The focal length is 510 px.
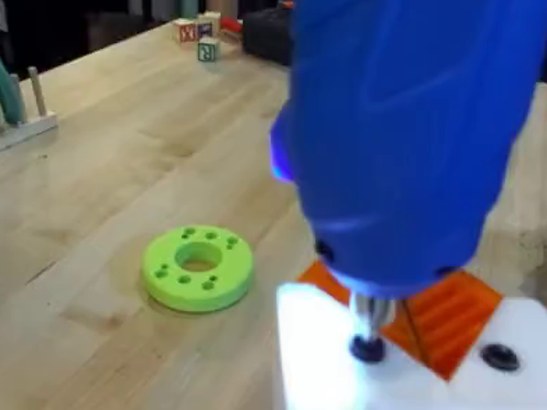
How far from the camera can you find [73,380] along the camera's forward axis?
323 mm

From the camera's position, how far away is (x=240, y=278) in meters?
0.389

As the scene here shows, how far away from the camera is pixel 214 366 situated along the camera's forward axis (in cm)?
34.1

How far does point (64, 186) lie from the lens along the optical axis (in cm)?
50.5

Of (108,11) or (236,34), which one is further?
(108,11)

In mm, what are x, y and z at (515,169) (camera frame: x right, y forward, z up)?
(286, 614, 42)

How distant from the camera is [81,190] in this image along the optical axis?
0.503 metres

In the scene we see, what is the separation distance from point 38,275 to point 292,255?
21.0 cm

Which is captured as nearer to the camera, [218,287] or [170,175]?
[218,287]

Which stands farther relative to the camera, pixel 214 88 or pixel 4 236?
pixel 214 88

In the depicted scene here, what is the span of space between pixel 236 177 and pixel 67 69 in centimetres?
38.6

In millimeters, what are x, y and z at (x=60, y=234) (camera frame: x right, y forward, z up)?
(-188, 443, -27)

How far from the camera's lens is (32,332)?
0.351 metres

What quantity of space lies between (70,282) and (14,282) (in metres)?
0.043

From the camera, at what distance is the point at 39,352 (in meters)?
0.338

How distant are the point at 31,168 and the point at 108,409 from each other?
317 mm

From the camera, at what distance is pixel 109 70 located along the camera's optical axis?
2.514 feet

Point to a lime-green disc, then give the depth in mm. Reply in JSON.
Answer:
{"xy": [197, 267], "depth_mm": 416}
